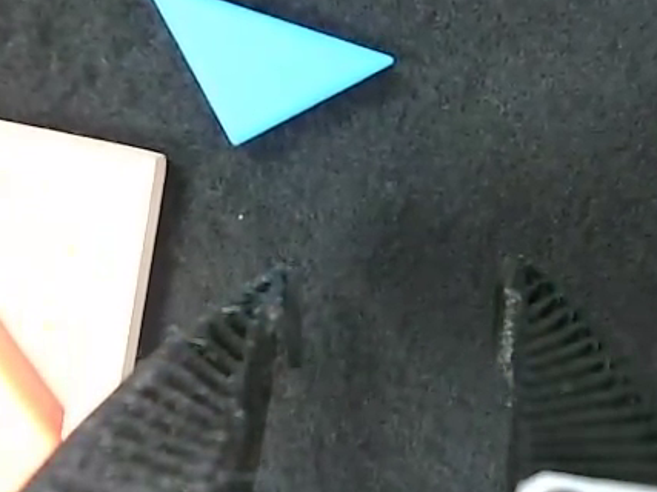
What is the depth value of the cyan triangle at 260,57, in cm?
12.8 cm

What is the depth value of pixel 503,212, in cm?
14.2 cm

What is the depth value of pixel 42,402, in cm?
14.4 cm

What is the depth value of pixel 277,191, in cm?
14.2 cm

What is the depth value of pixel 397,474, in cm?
15.3 cm

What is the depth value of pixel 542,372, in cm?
10.2 cm

